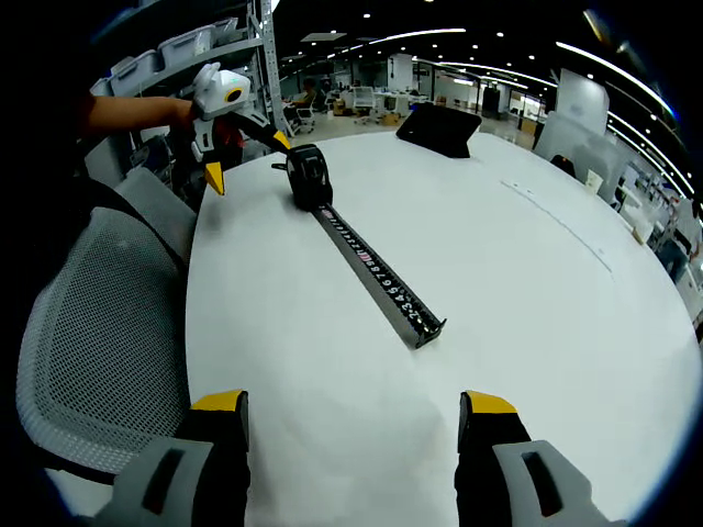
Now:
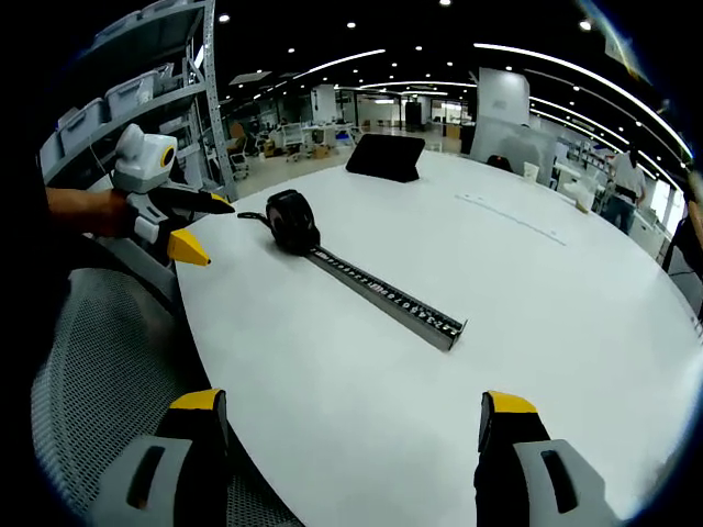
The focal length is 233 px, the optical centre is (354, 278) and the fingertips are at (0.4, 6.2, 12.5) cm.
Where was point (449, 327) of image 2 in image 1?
[423, 322]
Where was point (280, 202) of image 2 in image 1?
[295, 154]
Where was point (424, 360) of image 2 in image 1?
[387, 354]
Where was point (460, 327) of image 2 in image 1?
[436, 326]
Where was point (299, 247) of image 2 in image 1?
[308, 202]
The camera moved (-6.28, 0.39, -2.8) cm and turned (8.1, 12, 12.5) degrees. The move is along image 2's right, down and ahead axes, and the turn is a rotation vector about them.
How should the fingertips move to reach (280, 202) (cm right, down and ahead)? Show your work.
Match in image 1: (295, 154)
Lens distortion: too large to triangulate
Depth by eye ≈ 29.7 cm
Right of the camera ≈ -10.2 cm
Down from the camera ≈ -10.5 cm
From the fingertips = (right, down, depth) − fingertips = (-10.2, -10.5, 29.7) − (0.4, 6.2, 12.5) = (-10.6, -16.7, 17.2) cm
Would closing now pinch that exact spot? no
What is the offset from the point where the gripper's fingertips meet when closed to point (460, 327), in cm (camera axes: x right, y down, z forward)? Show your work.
Match in image 1: (436, 326)
Lens distortion: too large to triangulate
Depth by eye ≈ 20.2 cm
Right of the camera ≈ 10.1 cm
Down from the camera ≈ 4.7 cm
From the fingertips = (right, down, depth) − fingertips = (10.1, 4.7, 20.2) − (0.4, 6.2, 12.5) = (9.7, -1.5, 7.7) cm
Would closing now pinch that exact spot? no
